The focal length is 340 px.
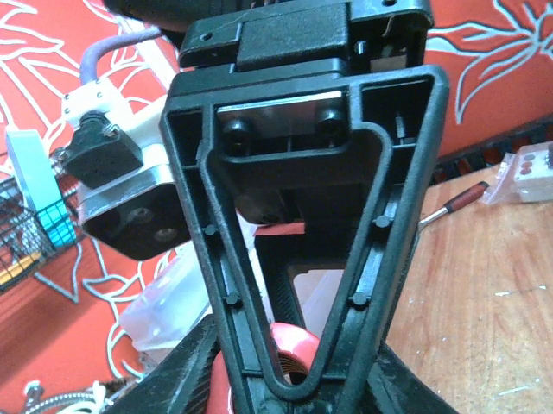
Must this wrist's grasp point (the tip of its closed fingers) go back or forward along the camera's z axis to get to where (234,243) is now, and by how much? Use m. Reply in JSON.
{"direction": "back", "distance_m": 0.020}

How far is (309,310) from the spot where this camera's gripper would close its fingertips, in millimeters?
307

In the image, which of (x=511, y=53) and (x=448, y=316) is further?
(x=511, y=53)

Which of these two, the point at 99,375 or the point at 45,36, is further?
the point at 45,36

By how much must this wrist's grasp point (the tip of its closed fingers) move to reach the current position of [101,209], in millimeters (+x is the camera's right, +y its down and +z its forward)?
(-66, -34, 25)

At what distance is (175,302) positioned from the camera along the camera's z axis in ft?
1.607

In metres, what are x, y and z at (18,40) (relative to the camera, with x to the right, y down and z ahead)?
(-0.472, -0.305, 0.596)

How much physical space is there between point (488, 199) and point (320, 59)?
447 millimetres

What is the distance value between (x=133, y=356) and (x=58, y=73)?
1.794 ft

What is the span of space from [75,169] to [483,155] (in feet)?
2.150

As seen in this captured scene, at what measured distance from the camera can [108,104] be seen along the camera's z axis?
0.128 metres

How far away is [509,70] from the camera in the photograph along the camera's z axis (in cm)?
55.0

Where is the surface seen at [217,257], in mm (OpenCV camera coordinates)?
(-15, 11, 77)

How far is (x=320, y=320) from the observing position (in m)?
0.396

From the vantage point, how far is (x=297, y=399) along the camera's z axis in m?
0.061

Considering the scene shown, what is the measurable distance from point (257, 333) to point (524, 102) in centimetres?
67.9

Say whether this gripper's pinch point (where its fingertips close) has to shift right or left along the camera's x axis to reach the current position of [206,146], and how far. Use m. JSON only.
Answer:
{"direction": "left", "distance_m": 0.018}

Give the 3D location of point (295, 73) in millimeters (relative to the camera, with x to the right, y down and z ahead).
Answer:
(3, -31, 75)

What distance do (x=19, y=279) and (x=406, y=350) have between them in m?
0.448

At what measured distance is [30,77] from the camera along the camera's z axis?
59.5 cm

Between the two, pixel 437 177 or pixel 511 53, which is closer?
pixel 511 53

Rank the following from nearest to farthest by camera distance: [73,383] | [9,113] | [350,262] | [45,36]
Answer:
[350,262], [73,383], [9,113], [45,36]

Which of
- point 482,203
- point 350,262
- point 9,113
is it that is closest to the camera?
point 350,262

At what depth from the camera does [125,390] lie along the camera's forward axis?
39.6 cm

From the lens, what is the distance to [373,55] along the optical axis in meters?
0.082

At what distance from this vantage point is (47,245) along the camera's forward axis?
1.441 feet
